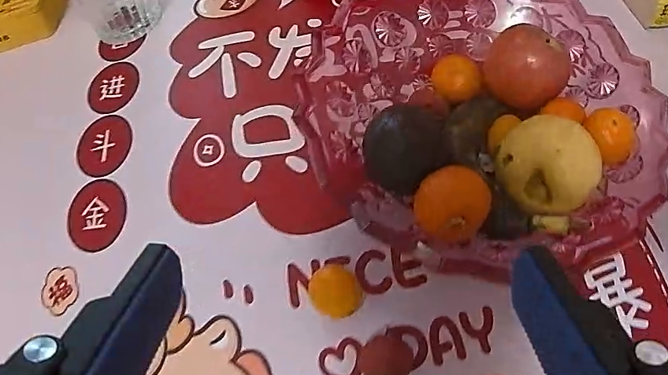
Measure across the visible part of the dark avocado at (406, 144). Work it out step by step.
Real size ≈ 6.3 cm
Edge pixels: (367, 177), (444, 114)
Size in the image = √((444 − 367)² + (177 − 114)²) = 99 px
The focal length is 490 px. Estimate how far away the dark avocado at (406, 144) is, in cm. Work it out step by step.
Distance from the camera = focal length × real size ÷ size in the image = 490 × 6.3 ÷ 99 = 31.2 cm
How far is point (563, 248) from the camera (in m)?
0.260
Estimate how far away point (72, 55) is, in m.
0.452
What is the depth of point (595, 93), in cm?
35.4
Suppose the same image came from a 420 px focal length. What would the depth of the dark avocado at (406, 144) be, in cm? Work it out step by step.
Distance from the camera = focal length × real size ÷ size in the image = 420 × 6.3 ÷ 99 = 26.7 cm
